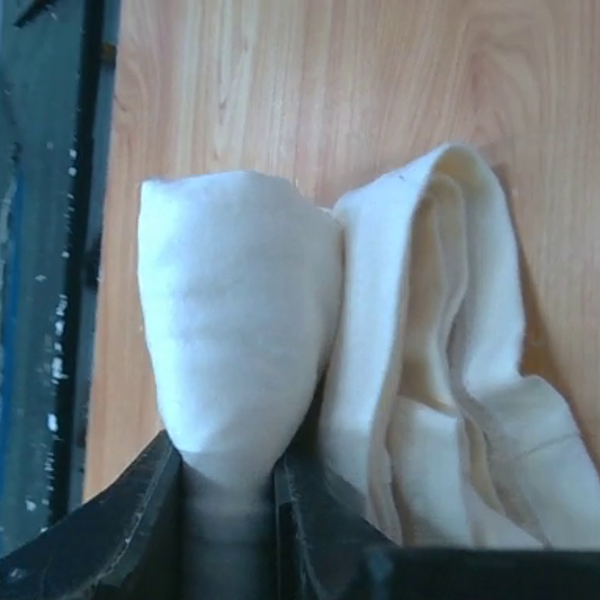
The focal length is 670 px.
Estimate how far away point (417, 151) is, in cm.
14.3
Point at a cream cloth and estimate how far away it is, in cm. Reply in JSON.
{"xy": [450, 437], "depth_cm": 11.6}
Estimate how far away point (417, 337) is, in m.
0.126
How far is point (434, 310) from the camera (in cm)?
12.6
